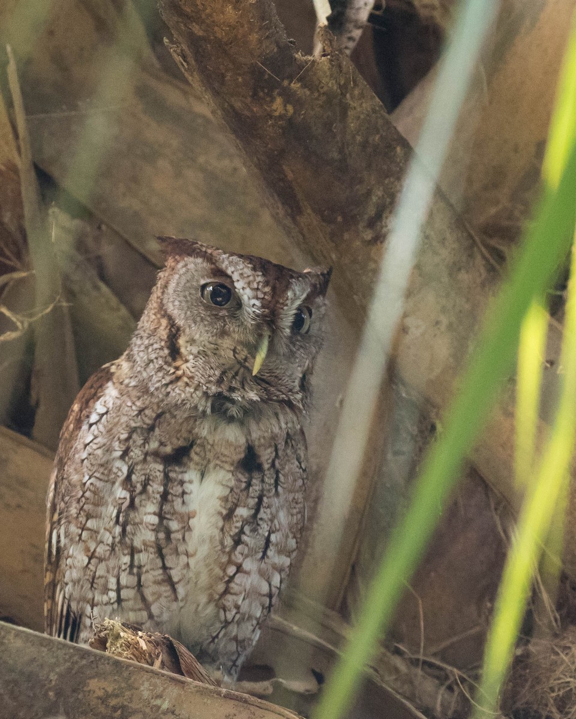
Could you tell me whether the eastern screech-owl would fit into a gap 1.6 inches wide? Answer yes or no.

No.

how far away is the eastern screech-owl from the camera in this shot
Measure in inches. Reply in plain English.

Estimated at 17.8 inches.

